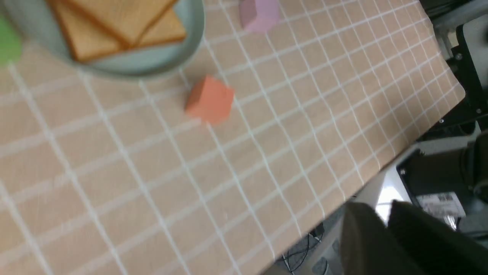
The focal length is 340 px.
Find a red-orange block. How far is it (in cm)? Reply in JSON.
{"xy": [209, 103], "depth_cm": 34.3}
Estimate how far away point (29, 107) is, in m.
0.28
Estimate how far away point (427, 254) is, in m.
0.09
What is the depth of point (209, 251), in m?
0.34
